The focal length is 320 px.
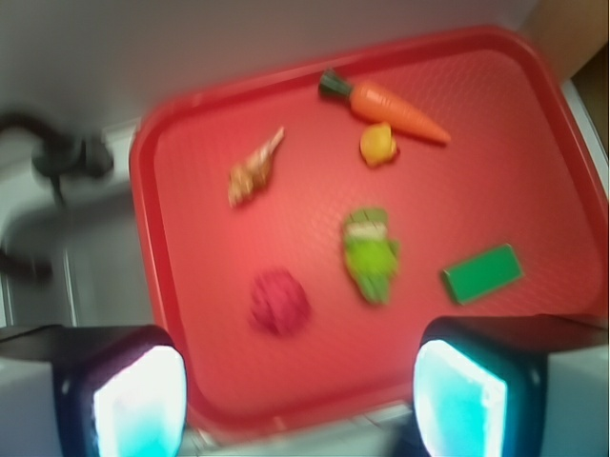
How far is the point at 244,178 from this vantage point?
284 millimetres

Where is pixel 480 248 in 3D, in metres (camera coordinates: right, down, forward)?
(0.170, 0.014, 0.273)

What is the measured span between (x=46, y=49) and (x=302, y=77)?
0.747ft

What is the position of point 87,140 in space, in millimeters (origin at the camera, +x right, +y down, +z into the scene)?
(-193, -88, 289)

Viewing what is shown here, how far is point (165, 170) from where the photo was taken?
30.4 centimetres

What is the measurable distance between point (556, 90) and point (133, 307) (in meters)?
0.46

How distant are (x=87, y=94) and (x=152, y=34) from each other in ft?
0.32

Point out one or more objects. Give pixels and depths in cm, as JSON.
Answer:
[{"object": "shell", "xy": [254, 171], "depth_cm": 28.3}, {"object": "red tray", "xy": [553, 171], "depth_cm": 27.9}, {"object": "yellow toy", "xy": [378, 145], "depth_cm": 27.4}]

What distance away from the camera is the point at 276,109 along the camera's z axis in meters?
0.31

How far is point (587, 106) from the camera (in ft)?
0.94

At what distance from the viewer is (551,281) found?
26.4 centimetres

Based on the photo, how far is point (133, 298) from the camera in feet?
0.96

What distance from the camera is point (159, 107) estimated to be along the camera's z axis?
0.31 metres

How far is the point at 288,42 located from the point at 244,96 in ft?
0.21

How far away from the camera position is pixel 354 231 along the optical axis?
260 mm
